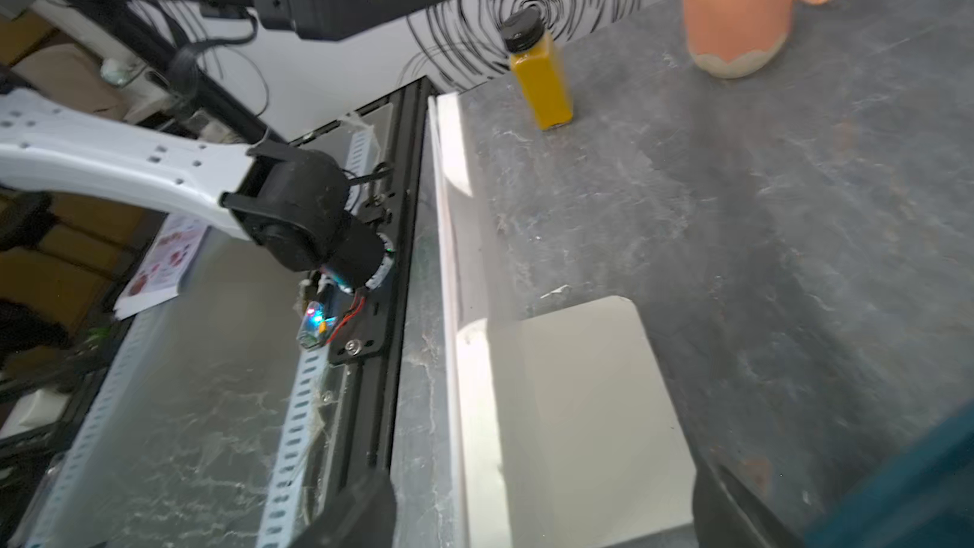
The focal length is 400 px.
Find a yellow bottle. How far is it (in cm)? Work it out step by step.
Location: (536, 64)
Endpoints: (515, 74), (559, 61)
Apparent size = sqrt((559 - 515)**2 + (74 - 61)**2) = 46 px
Real size ~ 4.5 cm
Distance = focal length * real size / apparent size = 400 * 4.5 / 46 = 39.1 cm
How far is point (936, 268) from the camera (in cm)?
25.2
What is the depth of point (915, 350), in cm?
23.8
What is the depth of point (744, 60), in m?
0.361
